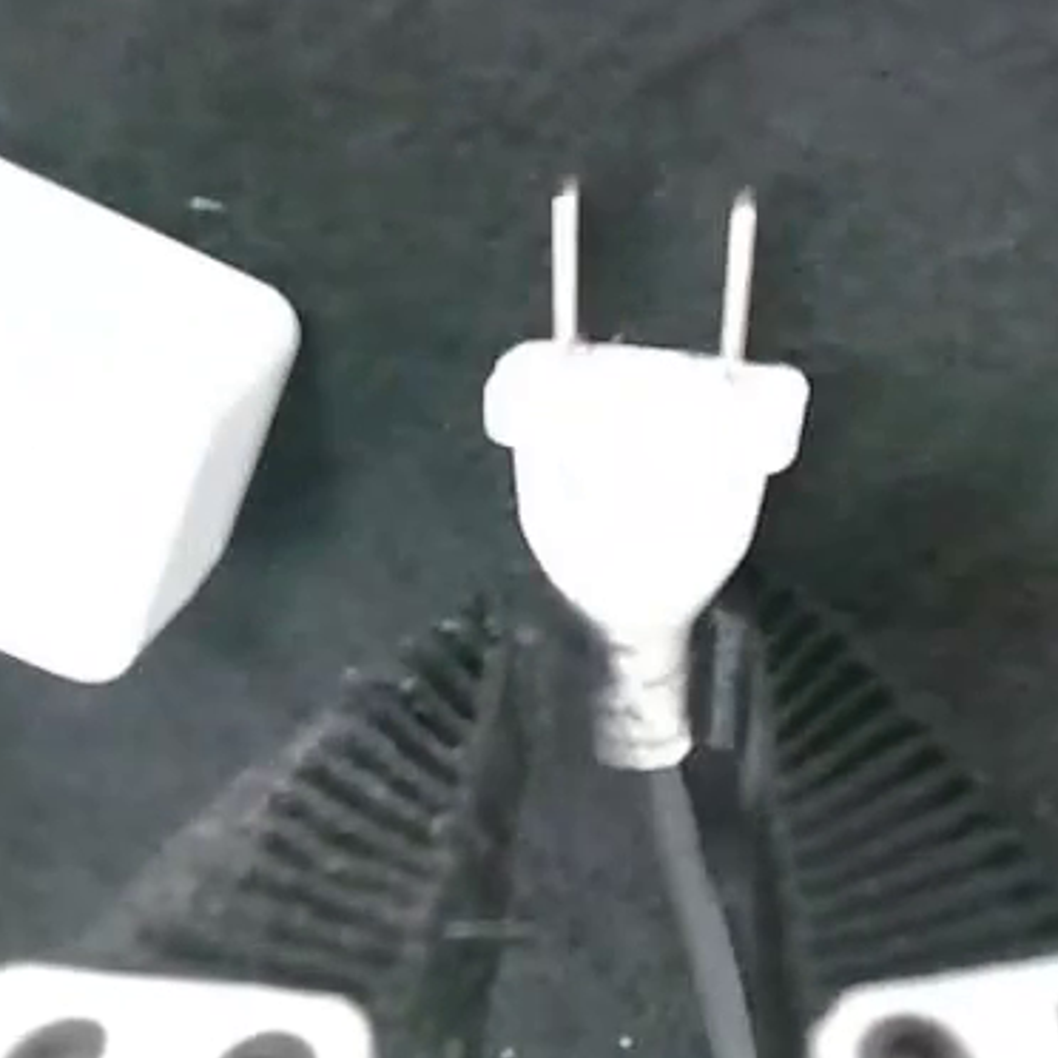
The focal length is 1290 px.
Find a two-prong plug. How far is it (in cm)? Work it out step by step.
Location: (641, 433)
Endpoints: (485, 411), (760, 511)
Apparent span = sqrt((760 - 485)^2 + (511 - 411)^2) = 293 px
Real span ≈ 2.3 cm
Distance from the camera = focal length * real span / apparent span = 1290 * 2.3 / 293 = 10.1 cm
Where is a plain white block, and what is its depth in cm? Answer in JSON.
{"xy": [1, 450], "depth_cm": 9.0}
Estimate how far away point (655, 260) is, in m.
0.100
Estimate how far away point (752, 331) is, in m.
0.103
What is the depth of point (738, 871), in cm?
12.9
